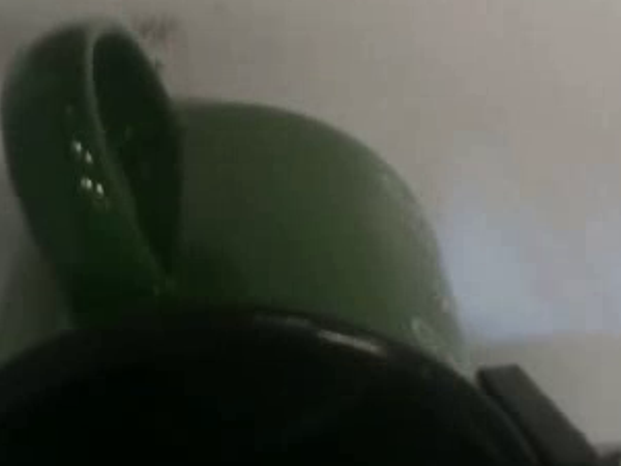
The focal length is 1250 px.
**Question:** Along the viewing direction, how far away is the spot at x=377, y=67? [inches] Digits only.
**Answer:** 9.1

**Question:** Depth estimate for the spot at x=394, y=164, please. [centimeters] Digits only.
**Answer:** 23.6

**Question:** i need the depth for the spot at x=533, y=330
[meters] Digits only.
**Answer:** 0.247

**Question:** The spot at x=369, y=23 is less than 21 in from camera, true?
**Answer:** yes

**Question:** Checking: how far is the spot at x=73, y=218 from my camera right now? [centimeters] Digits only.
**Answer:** 13.6

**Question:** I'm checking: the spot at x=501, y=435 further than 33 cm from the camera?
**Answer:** no

